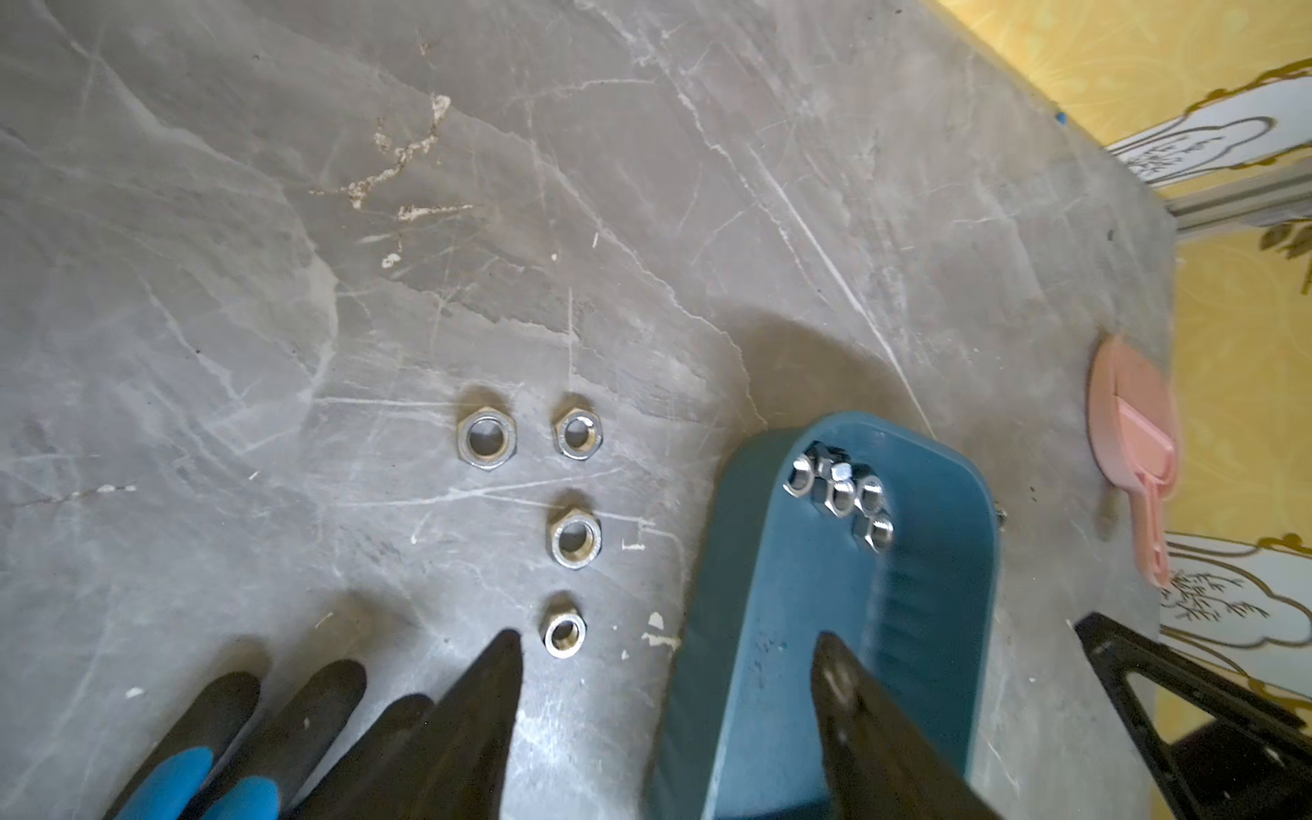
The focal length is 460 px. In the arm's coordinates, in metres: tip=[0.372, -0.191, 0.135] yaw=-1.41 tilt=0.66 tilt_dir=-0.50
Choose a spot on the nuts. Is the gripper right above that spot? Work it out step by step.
Nuts: at (555, 541)
Spot straight below the gripper: (537, 523)
Offset right in the picture: about 0.006 m
Offset up in the picture: about -0.005 m
Picture right, in the arm's axes = (cos(yaw), sin(yaw)) = (cos(-1.41), sin(-1.41)) = (0.160, -0.987)
Picture up, in the arm's axes = (-sin(yaw), cos(yaw)) = (0.987, 0.160)
Move = offset right * picture right + offset up * picture up = 0.006 * (0.160, -0.987) + (-0.005) * (0.987, 0.160) = (-0.004, -0.007) m
Target = tip + move = (0.372, -0.191) + (-0.004, -0.007) = (0.368, -0.198) m
Distance to move = sqrt((-0.004)^2 + (-0.007)^2) = 0.008 m
Lined up (within 0.02 m)? 0.008 < 0.02, so yes
